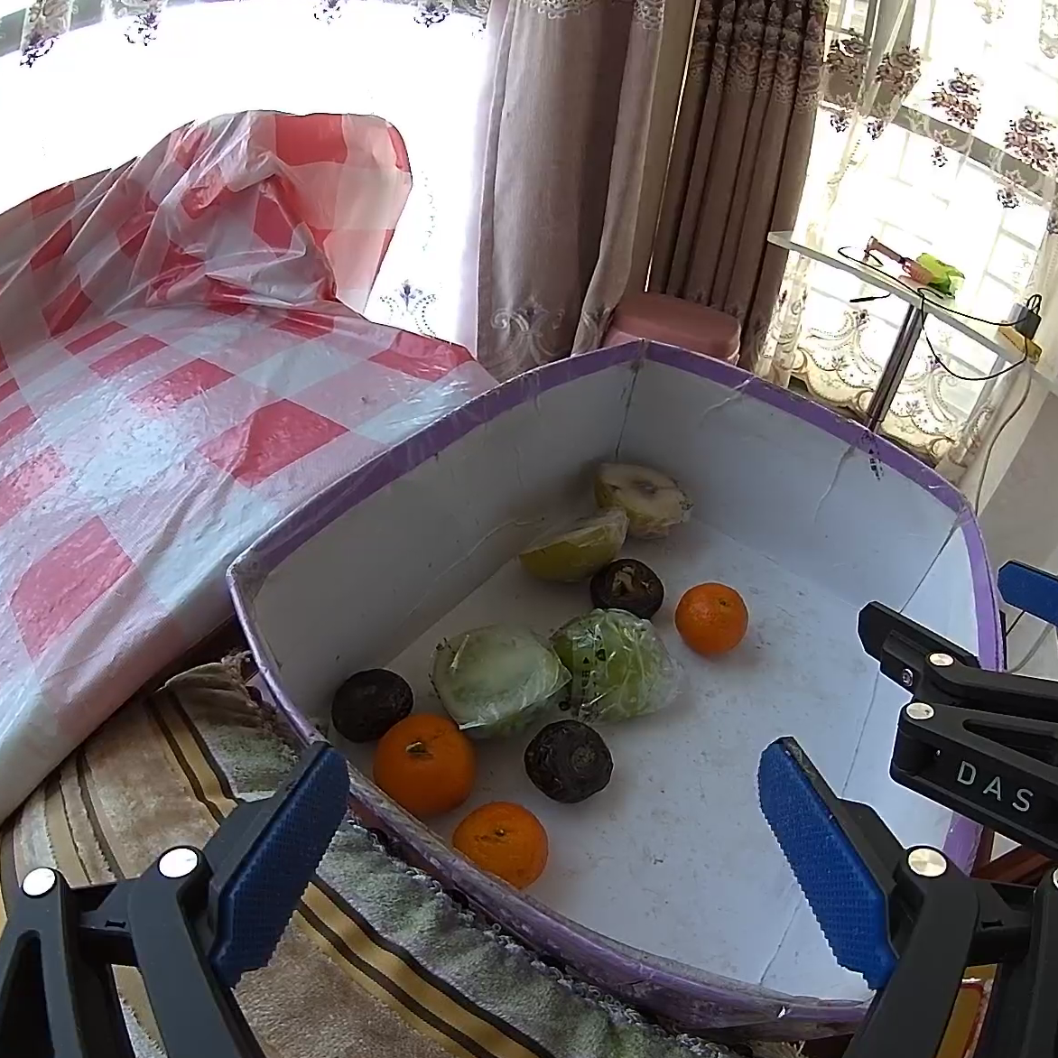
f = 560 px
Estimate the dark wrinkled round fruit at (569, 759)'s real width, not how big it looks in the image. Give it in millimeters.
36 mm
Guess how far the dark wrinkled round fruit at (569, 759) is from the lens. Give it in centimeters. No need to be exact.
23 cm
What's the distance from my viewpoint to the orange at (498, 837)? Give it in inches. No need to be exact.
8 in
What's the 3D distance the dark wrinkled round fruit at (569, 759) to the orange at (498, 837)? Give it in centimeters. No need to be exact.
5 cm
